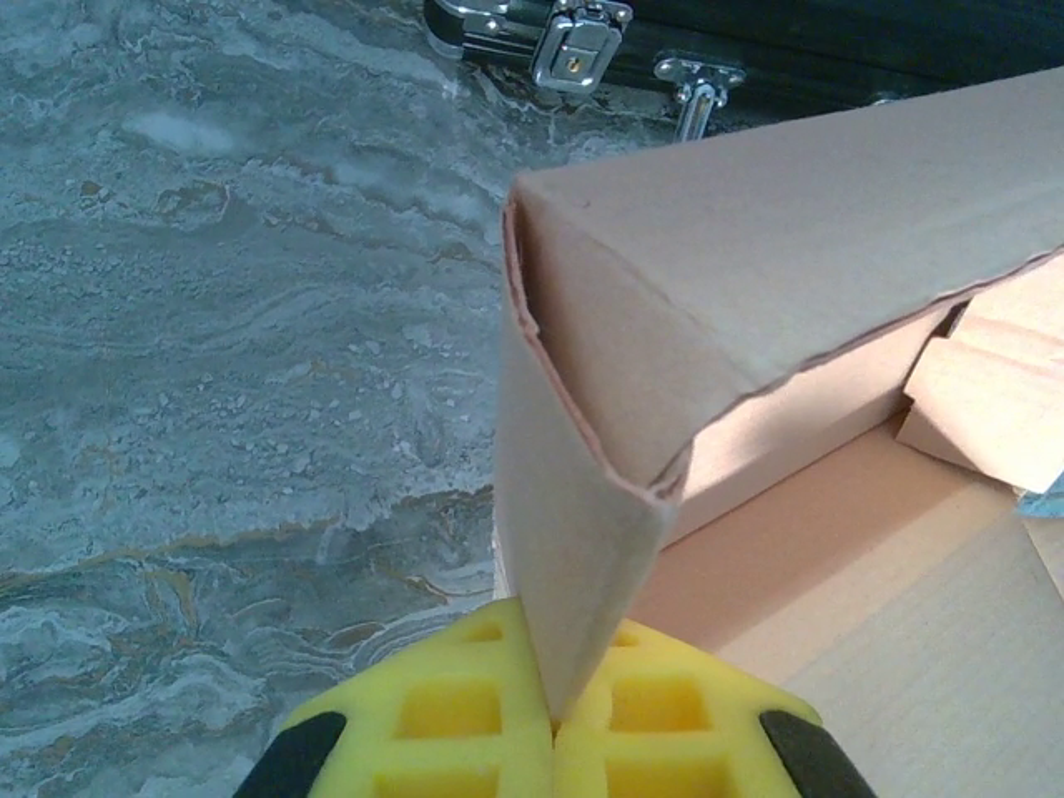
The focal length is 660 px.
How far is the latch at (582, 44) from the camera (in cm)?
23.2
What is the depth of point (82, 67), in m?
0.212
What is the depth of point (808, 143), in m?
0.080
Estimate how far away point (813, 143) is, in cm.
8.0
